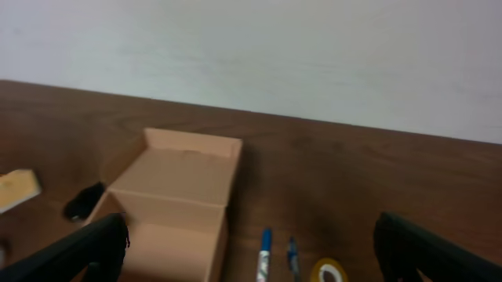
Input: if the hand moves 50 centimetres straight ahead, does it still fall short of the yellow tape roll
Write 1 for yes and 0 for no.
Output: 0
Input: how much do i slide the jaws over and up or down so they're lined up on the yellow tape roll
Use centimeters. Round it. Say it as you would aloud.
Output: Thirteen centimetres right, then twenty-eight centimetres down
